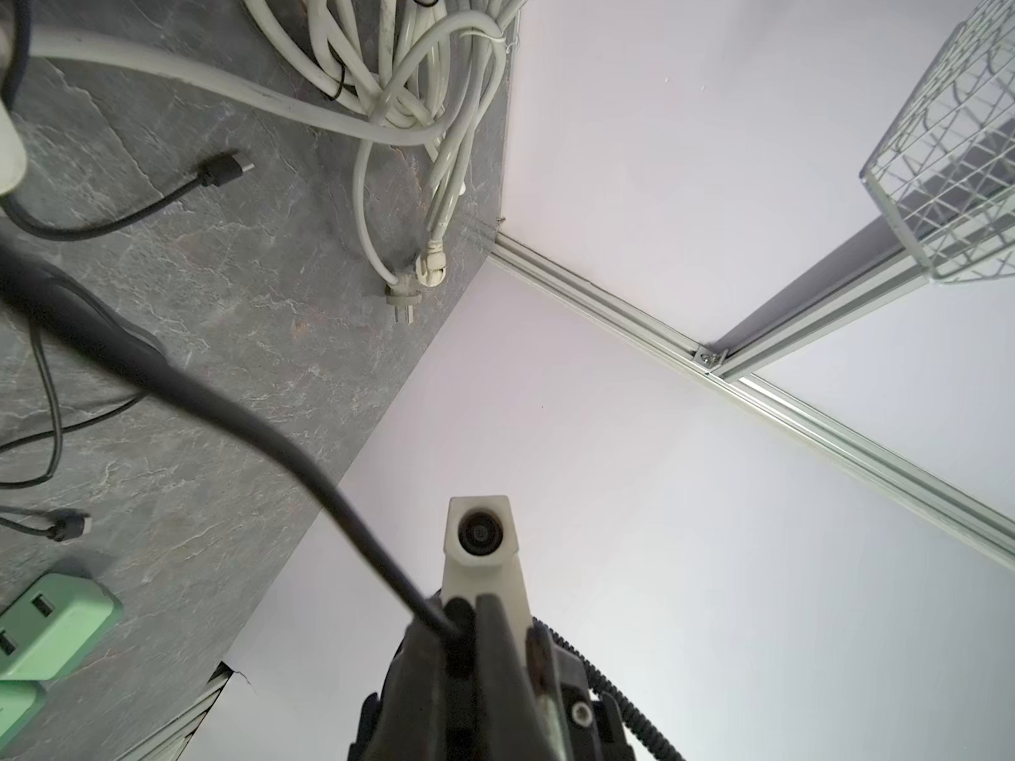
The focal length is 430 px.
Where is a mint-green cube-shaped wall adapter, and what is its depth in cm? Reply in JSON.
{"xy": [40, 638], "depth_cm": 20.7}
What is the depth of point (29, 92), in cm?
12.5
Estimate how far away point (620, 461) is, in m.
0.645
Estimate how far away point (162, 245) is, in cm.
18.5
